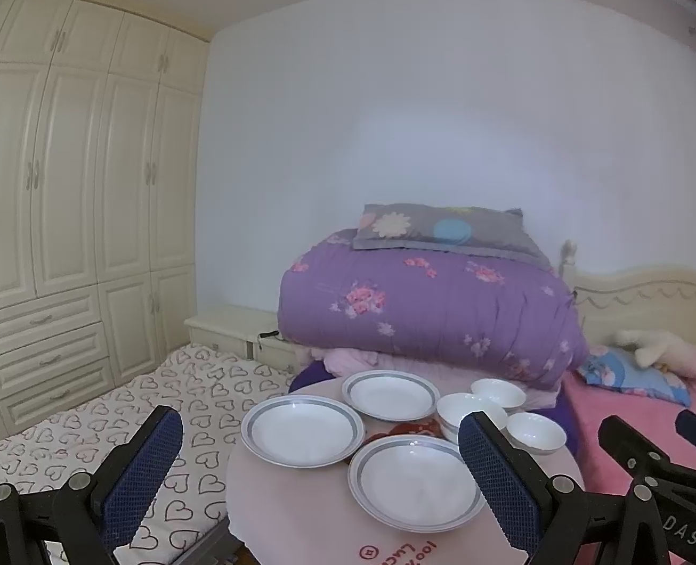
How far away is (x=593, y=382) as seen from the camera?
100.5 cm

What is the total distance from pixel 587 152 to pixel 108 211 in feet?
8.196

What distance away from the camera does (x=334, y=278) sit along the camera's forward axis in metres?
1.097

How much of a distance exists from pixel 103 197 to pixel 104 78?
76.8cm

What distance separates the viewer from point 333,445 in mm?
463

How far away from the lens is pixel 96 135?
138.4 centimetres

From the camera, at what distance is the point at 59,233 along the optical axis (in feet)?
4.088

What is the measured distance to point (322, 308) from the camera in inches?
42.44

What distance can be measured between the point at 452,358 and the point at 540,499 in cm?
97.2

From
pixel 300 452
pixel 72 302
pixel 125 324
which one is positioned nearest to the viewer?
pixel 300 452

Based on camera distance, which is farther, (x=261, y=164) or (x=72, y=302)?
(x=261, y=164)

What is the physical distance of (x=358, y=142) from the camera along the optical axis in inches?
67.64

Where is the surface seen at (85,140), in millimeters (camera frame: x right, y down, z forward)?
(-1381, -837, 1324)

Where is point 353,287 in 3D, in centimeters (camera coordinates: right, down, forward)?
(1.6, 1.7, 106.2)

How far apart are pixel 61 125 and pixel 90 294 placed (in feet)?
3.142

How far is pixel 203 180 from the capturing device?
2.125m

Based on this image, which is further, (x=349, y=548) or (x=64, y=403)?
(x=64, y=403)

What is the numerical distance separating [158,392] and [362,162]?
148.4cm

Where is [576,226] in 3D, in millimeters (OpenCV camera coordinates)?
(1093, -300, 1356)

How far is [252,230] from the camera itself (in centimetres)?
199.6

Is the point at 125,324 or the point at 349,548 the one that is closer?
the point at 349,548

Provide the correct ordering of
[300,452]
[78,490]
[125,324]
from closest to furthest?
[78,490], [300,452], [125,324]

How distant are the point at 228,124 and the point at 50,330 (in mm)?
1657
